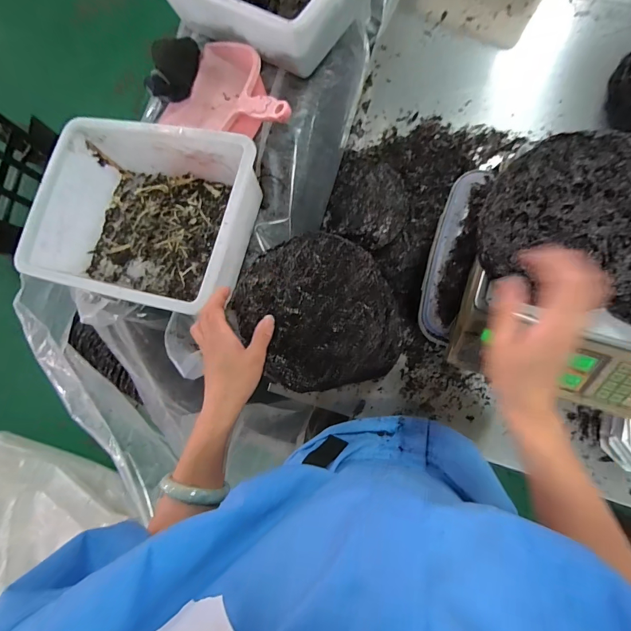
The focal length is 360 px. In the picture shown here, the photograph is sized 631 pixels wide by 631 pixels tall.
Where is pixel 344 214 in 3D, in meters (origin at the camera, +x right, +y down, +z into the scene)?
(0.061, -0.203, 0.744)

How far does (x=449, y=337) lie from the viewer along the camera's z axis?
0.56 m

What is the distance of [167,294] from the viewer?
0.65 metres

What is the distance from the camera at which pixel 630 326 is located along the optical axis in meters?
0.42

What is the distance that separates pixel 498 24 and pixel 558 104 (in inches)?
8.98

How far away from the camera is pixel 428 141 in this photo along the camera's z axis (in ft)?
2.50

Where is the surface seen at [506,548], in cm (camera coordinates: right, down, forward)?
(13.3, 16.2, 23.4)

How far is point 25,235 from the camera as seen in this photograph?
0.62m

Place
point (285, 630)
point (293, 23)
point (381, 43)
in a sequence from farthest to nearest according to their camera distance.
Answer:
point (381, 43) > point (293, 23) > point (285, 630)

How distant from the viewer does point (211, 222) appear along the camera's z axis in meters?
0.66

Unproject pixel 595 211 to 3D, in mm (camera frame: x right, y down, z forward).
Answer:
(313, -114, 391)

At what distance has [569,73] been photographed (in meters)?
0.77

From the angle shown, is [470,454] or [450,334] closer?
[470,454]

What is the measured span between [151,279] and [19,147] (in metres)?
1.32

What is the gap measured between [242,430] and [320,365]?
33.2cm

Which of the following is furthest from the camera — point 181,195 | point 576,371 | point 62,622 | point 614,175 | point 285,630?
point 181,195

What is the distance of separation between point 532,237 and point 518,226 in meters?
0.02

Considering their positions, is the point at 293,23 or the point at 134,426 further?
the point at 134,426

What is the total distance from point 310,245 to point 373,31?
67.9 centimetres

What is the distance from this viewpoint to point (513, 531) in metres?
0.25

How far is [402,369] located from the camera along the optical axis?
72.3 cm

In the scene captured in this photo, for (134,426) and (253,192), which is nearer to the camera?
(253,192)

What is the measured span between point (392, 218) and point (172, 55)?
484 mm
